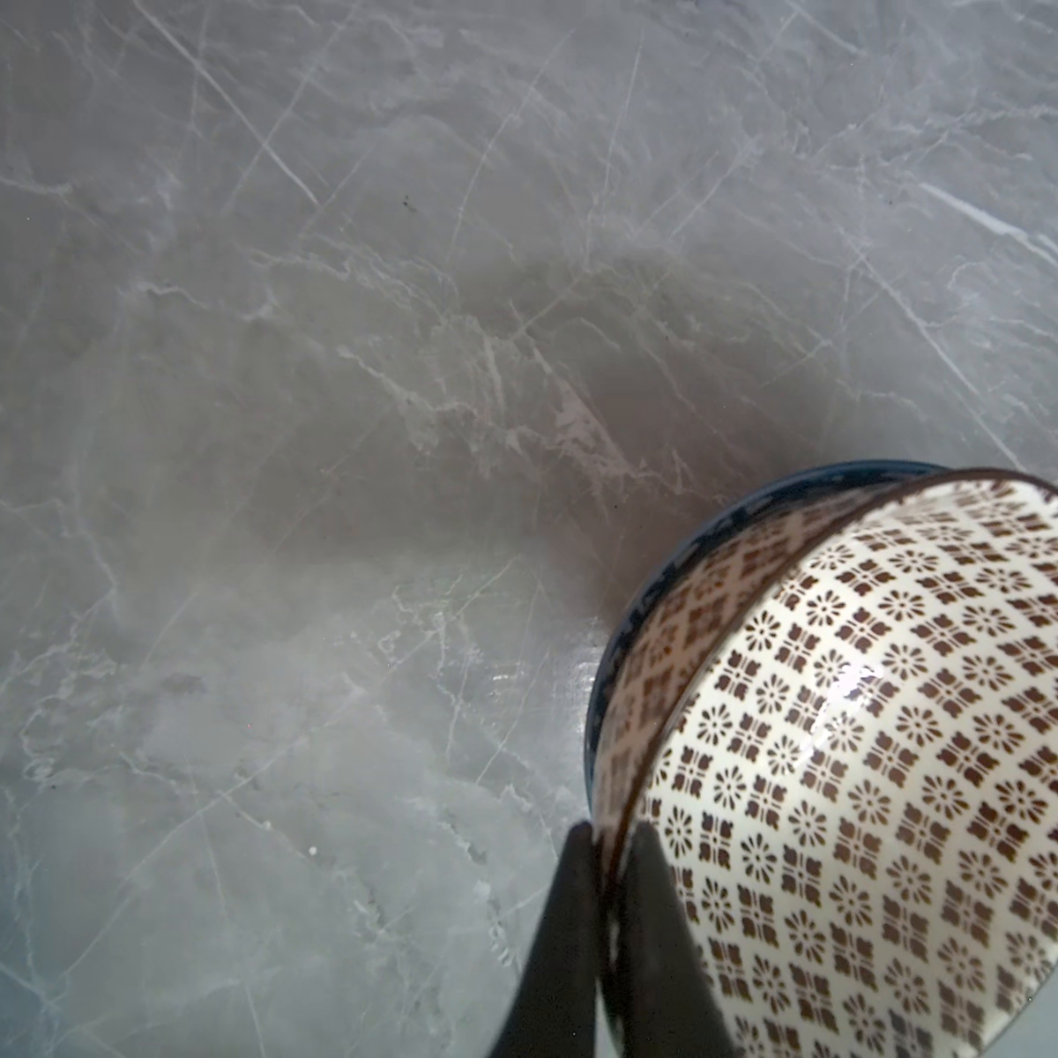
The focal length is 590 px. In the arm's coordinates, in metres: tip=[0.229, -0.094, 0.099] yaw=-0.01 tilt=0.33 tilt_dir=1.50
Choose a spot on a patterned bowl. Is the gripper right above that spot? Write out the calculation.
Patterned bowl: at (883, 787)
Spot straight below the gripper: (611, 654)
Gap right in the picture ≈ 0.072 m
Gap up in the picture ≈ -0.025 m
Picture right, in the arm's axes = (cos(yaw), sin(yaw)) = (cos(-0.01), sin(-0.01)) = (1.000, -0.010)
Picture up, in the arm's axes = (-sin(yaw), cos(yaw)) = (0.010, 1.000)
Move = gap right × picture right + gap up × picture up = 0.072 × (1.000, -0.010) + (-0.025) × (0.010, 1.000) = (0.072, -0.026) m
Target = tip + move = (0.229, -0.094) + (0.072, -0.026) = (0.301, -0.120) m
Length of the move = √(0.072² + (-0.026)²) = 0.077 m
Lined up (within 0.02 m)? 0.077 ≥ 0.02, so no
